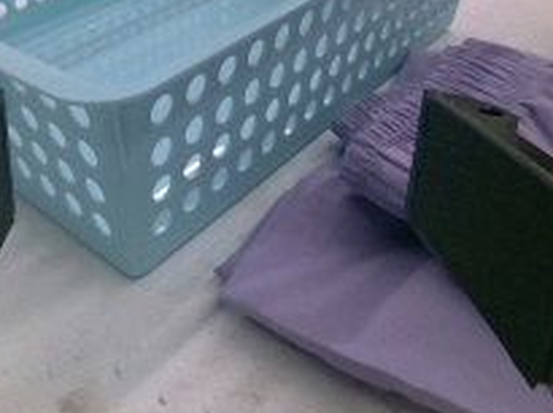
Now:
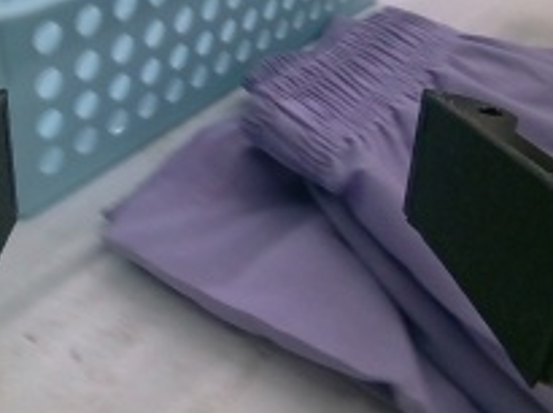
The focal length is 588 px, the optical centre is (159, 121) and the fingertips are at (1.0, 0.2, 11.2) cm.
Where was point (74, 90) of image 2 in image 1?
[182, 154]
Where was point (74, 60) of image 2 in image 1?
[184, 127]
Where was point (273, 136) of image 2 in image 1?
[378, 184]
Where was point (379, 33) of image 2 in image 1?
[465, 68]
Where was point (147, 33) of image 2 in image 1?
[245, 92]
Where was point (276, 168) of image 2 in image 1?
[382, 215]
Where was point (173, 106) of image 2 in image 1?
[267, 156]
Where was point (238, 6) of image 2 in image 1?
[324, 54]
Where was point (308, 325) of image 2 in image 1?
[442, 378]
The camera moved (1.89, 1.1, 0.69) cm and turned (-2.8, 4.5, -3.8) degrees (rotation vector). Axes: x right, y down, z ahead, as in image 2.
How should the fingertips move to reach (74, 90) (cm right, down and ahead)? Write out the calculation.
Same point in image 1: (182, 154)
Lens distortion: small
Corrected for the turn = (182, 154) rotated by (2.8, -4.5, 3.8) degrees = (135, 125)
Disparity in x = 135 - 74 = 61 px
Pixels from centre = 135 - 159 = -24 px
Depth = (focal length × move right - pixels from centre × move ahead) / disparity = (588 × 1.89 - (-24) × 0.69) / 61 = (1111.32 - (-16.56)) / 61 = 1127.88 / 61 = 18.5 cm
Right of the camera = (x - centre x) × depth / focal length = (74 - 159) × 18.5 / 588 = -2.7 cm
Down from the camera = (y - centre y) × depth / focal length = (90 - 121) × 18.5 / 588 = -1.0 cm
From the fingertips = (right, down, depth) - fingertips = (-2.7, -1.0, 18.5) - (1.0, 0.2, 11.2) = (-3.7, -1.2, 7.3) cm
Between the fingers? no
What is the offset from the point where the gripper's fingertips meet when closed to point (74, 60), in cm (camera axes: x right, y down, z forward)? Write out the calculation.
Same point in image 1: (184, 127)
Lens distortion: small
Corrected for the turn = (184, 127) rotated by (2.8, -4.5, 3.8) degrees = (138, 98)
Disparity in x = 138 - 74 = 64 px
Pixels from centre = 138 - 159 = -21 px
Depth = (focal length × move right - pixels from centre × move ahead) / disparity = (588 × 1.89 - (-21) × 0.69) / 64 = (1111.32 - (-14.49)) / 64 = 1125.81 / 64 = 17.6 cm
Right of the camera = (x - centre x) × depth / focal length = (74 - 159) × 17.6 / 588 = -2.5 cm
Down from the camera = (y - centre y) × depth / focal length = (60 - 121) × 17.6 / 588 = -1.8 cm
From the fingertips = (right, down, depth) - fingertips = (-2.5, -1.8, 17.6) - (1.0, 0.2, 11.2) = (-3.5, -2.0, 6.4) cm
Between the fingers? no
